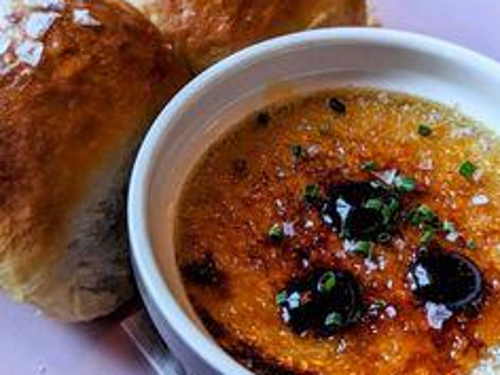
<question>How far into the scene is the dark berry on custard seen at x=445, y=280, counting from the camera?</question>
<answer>Approx. 0.290m</answer>
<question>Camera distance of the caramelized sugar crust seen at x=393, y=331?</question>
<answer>Approx. 0.286m</answer>
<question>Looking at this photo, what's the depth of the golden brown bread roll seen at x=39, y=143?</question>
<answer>Approx. 0.288m</answer>
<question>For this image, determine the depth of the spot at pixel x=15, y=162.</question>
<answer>Approx. 0.287m</answer>
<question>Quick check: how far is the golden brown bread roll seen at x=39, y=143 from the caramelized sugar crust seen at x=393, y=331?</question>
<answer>Approx. 0.079m</answer>
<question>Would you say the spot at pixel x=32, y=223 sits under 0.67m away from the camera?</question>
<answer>Yes</answer>
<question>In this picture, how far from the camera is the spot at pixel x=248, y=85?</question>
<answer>Approx. 0.314m</answer>
